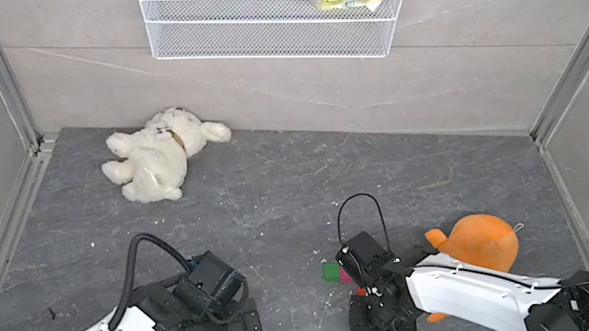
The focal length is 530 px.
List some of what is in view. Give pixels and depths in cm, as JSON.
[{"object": "white wire mesh basket", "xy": [306, 9], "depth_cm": 91.5}, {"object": "white plush dog", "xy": [151, 170], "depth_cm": 104.4}]
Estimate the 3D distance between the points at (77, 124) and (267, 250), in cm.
55.8
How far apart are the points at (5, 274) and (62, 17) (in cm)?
50.5
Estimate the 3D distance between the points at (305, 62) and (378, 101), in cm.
20.3
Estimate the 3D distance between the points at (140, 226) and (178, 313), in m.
0.51
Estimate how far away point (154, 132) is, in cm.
110.1
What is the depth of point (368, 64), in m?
1.11
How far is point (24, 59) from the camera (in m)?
1.12
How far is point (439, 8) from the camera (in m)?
1.02
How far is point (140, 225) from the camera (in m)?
1.08
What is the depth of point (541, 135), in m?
1.25
